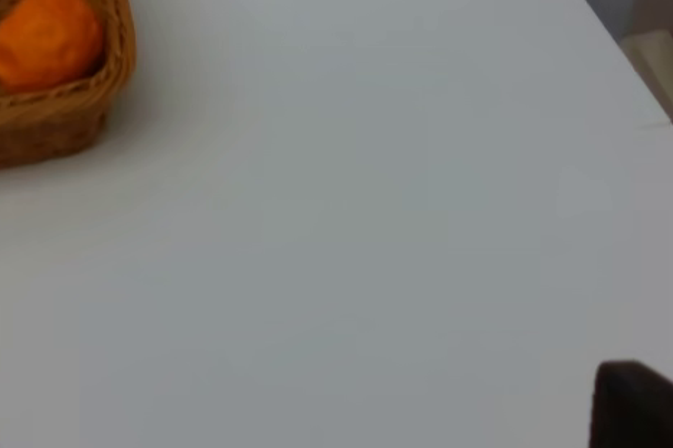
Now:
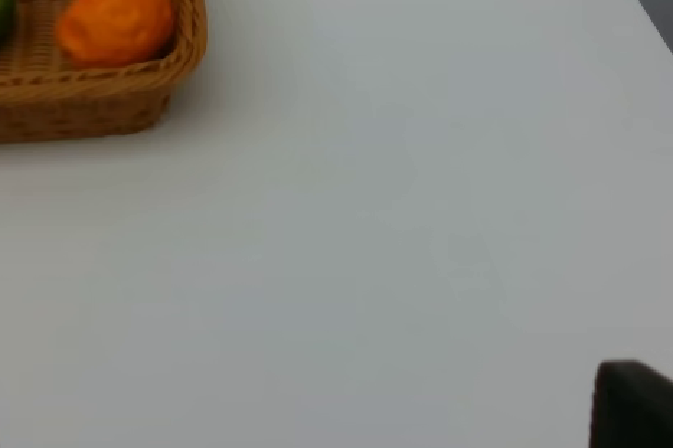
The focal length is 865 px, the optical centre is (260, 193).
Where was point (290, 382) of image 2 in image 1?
[248, 388]
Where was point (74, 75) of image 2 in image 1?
[4, 102]
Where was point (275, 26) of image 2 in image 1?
[209, 30]
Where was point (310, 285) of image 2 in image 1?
[262, 289]
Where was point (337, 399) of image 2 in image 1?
[297, 401]
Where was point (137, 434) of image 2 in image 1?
out of view
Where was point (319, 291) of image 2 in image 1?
[271, 294]
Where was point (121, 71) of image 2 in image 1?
[52, 93]
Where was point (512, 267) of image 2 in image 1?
[459, 249]
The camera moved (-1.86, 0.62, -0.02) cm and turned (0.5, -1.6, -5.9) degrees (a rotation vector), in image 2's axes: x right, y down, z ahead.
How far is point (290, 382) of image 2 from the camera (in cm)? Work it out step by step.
Same point in image 1: (248, 388)
Lens distortion: small
Corrected for the turn = (248, 388) rotated by (-0.5, 1.6, 5.9) degrees = (252, 395)
Disparity in x = 252 - 290 = -38 px
Pixels from centre = 252 - 260 = -8 px
Depth = (focal length * move right - pixels from centre * move ahead) / disparity = (865 * (-1.86) - (-8) * (-0.02)) / (-38) = (-1608.9 - 0.16) / (-38) = -1609.06 / (-38) = 42.3 cm
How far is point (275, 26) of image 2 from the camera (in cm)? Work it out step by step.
Same point in image 1: (209, 30)
Lens distortion: small
Corrected for the turn = (209, 30) rotated by (-0.5, 1.6, 5.9) degrees = (250, 35)
Disparity in x = 250 - 275 = -25 px
Pixels from centre = 250 - 260 = -10 px
Depth = (focal length * move right - pixels from centre * move ahead) / disparity = (865 * (-1.86) - (-10) * (-0.02)) / (-25) = (-1608.9 - 0.2) / (-25) = -1609.1 / (-25) = 64.4 cm
